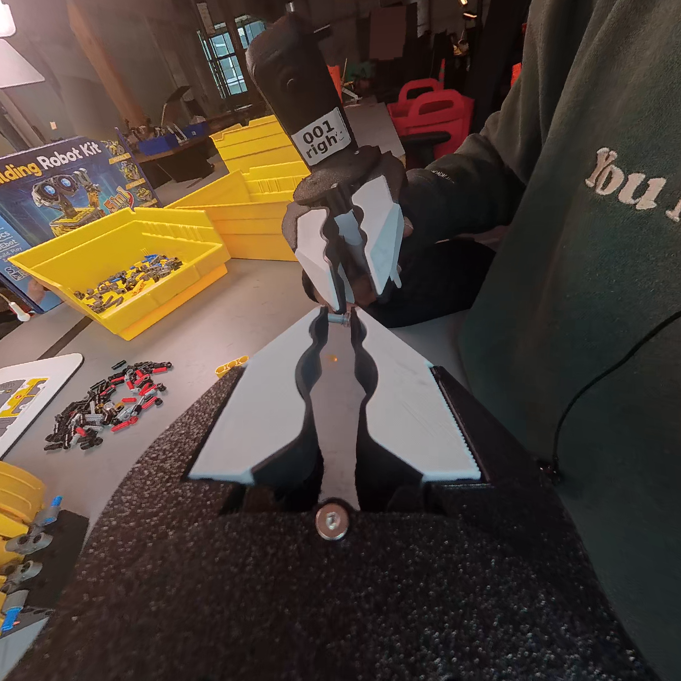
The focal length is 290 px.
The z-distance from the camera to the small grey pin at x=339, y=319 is 158 mm.
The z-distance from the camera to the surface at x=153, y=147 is 2663 mm.
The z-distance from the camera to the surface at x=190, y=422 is 76 mm.
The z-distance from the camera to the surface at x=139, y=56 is 3321 mm.
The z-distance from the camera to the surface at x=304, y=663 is 38 mm.
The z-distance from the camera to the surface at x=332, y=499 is 176 mm.
